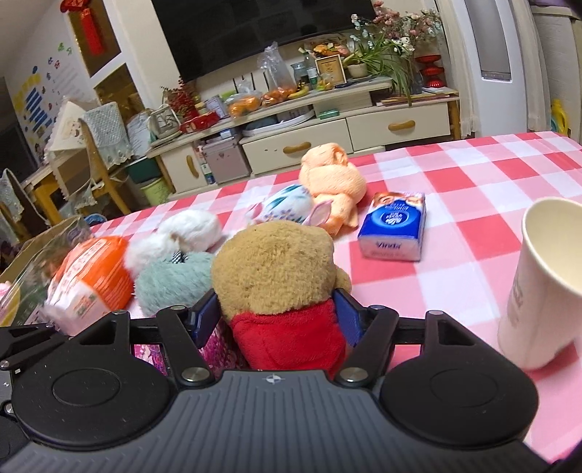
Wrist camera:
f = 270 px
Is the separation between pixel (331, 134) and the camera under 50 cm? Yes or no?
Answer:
No
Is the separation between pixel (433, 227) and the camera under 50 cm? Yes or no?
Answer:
Yes
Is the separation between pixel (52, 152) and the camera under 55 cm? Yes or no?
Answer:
No
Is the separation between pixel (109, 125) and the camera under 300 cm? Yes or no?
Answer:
Yes
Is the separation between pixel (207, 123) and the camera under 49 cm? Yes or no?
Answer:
No
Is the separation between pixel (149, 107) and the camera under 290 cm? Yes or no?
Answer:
Yes
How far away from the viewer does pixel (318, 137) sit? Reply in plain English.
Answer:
Pixel (318, 137) sits about 118 cm away.
